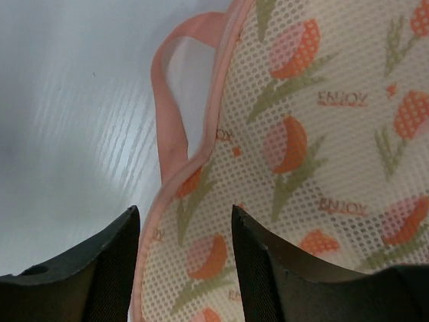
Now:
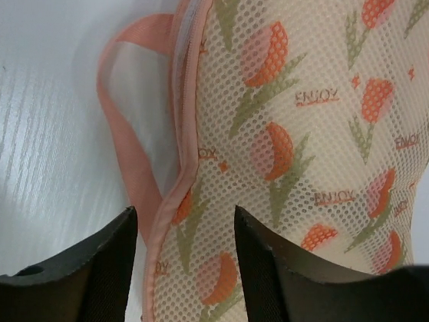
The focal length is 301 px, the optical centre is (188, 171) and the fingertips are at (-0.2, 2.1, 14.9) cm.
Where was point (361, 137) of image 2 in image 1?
[388, 151]
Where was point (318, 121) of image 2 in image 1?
[339, 123]
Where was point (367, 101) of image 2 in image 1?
[403, 113]
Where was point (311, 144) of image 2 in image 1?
[327, 145]
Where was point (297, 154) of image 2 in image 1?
[310, 153]
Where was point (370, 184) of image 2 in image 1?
[390, 206]
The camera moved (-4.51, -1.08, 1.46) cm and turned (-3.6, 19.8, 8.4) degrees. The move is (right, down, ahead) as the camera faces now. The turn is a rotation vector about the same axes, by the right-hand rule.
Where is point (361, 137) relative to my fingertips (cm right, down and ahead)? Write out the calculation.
Match in image 1: (388, 151)
Lens distortion: small
Corrected for the turn = (388, 151) rotated by (3.6, -19.8, -8.4) degrees = (258, 118)
Parallax in x = 258 − 361 = -103 px
Pixels from centre = 258 − 188 = 70 px
Depth = (focal length × move right − pixels from centre × move ahead) ÷ parallax = (301 × (-4.51) − 70 × 1.46) ÷ (-103) = (-1357.51 − 102.2) ÷ (-103) = -1459.71 ÷ (-103) = 14.2 cm
Right of the camera = (x − centre x) × depth ÷ focal length = (361 − 188) × 14.2 ÷ 301 = 8.2 cm
Down from the camera = (y − centre y) × depth ÷ focal length = (137 − 171) × 14.2 ÷ 301 = -1.6 cm
From the fingertips = (right, down, depth) − fingertips = (8.2, -1.6, 14.2) − (-0.2, 2.1, 14.9) = (8.4, -3.7, -0.7) cm
Is that point where the fingertips would close? no
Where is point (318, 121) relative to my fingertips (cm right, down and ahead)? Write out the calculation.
Match in image 1: (339, 123)
Lens distortion: small
Corrected for the turn = (339, 123) rotated by (3.6, -19.8, -8.4) degrees = (217, 96)
Parallax in x = 217 − 318 = -101 px
Pixels from centre = 217 − 188 = 29 px
Depth = (focal length × move right − pixels from centre × move ahead) ÷ parallax = (301 × (-4.51) − 29 × 1.46) ÷ (-101) = (-1357.51 − 42.34) ÷ (-101) = -1399.85 ÷ (-101) = 13.9 cm
Right of the camera = (x − centre x) × depth ÷ focal length = (318 − 188) × 13.9 ÷ 301 = 6.0 cm
Down from the camera = (y − centre y) × depth ÷ focal length = (121 − 171) × 13.9 ÷ 301 = -2.3 cm
From the fingertips = (right, down, depth) − fingertips = (6.0, -2.3, 13.9) − (-0.2, 2.1, 14.9) = (6.2, -4.4, -1.0) cm
Is that point where the fingertips would close? no
